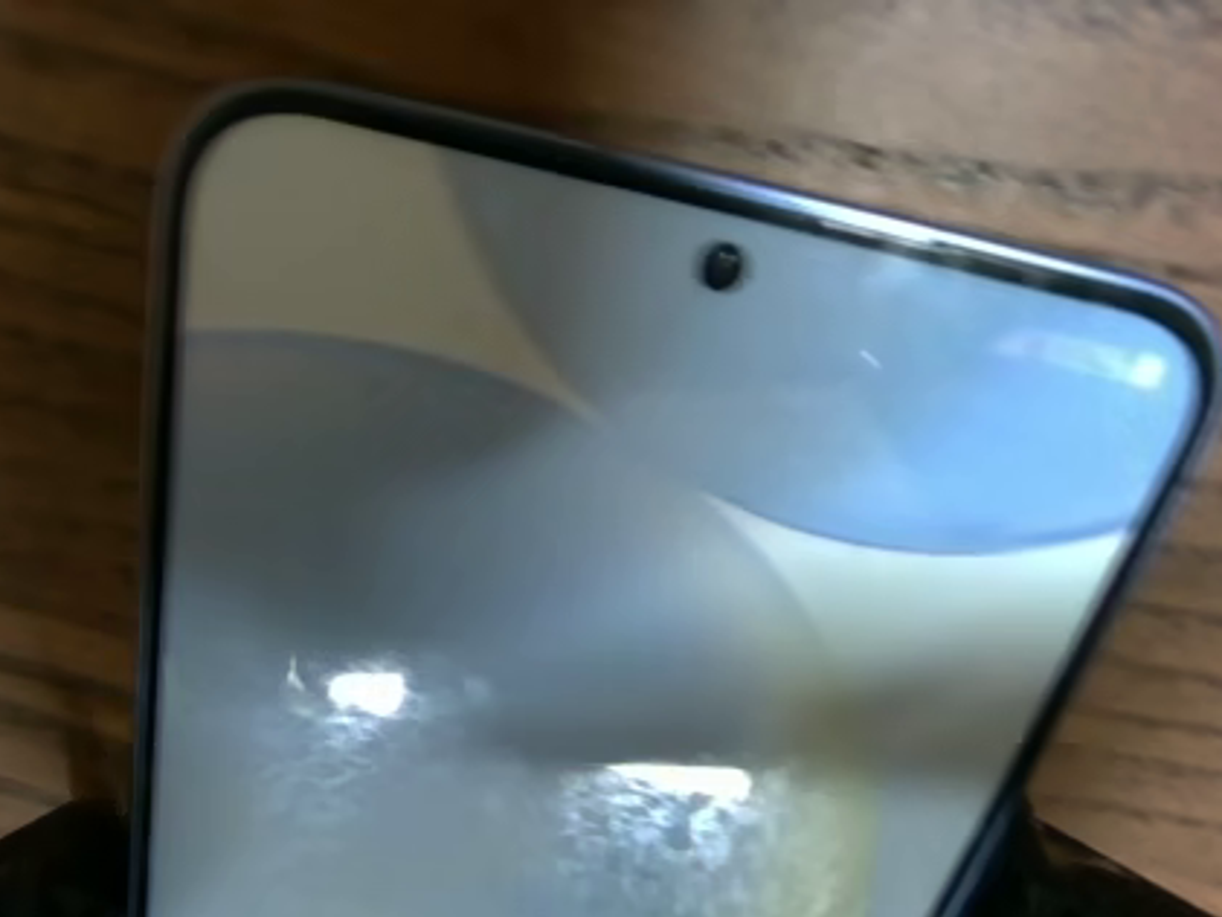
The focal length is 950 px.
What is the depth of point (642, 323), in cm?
6.7
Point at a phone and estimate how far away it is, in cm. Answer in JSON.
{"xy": [669, 459], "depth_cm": 7.0}
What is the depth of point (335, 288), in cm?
6.8
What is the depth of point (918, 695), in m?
0.077
